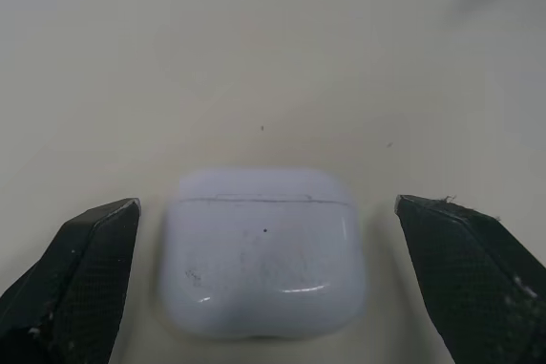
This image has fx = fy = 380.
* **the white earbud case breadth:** 4.8 centimetres.
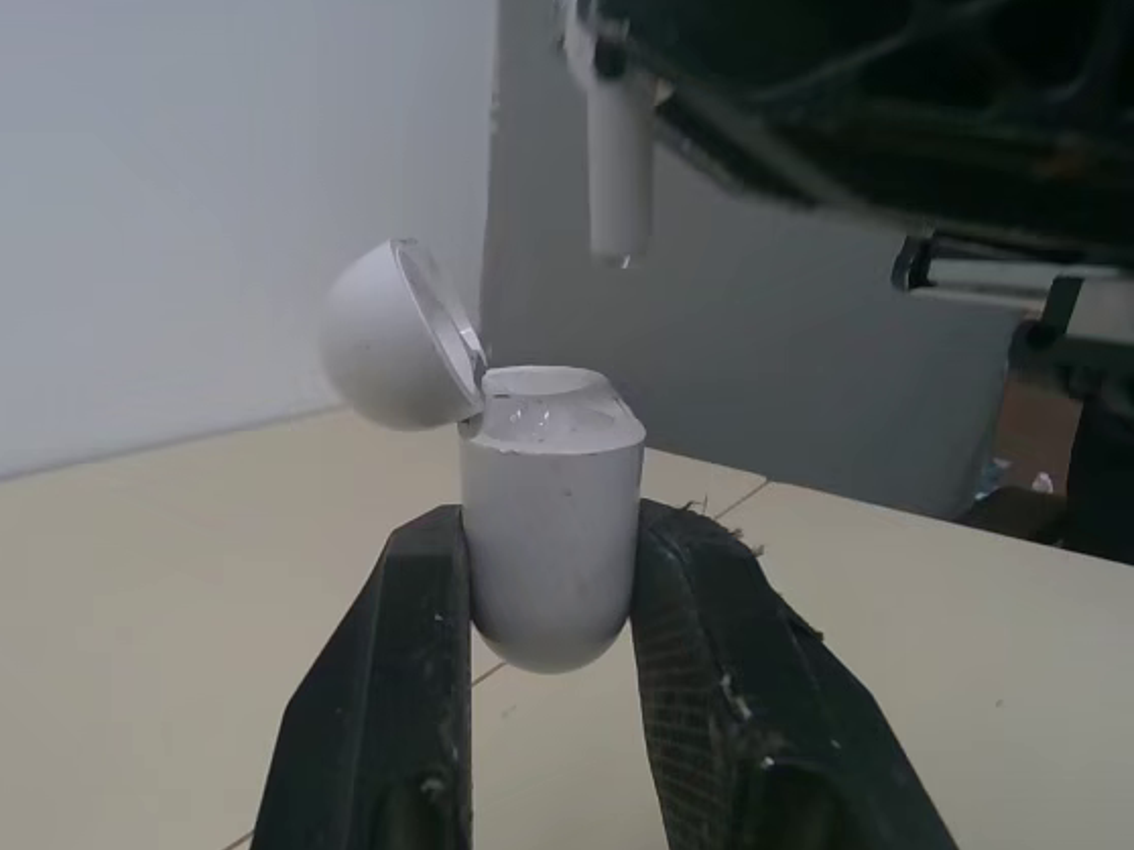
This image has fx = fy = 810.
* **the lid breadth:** 1.6 centimetres.
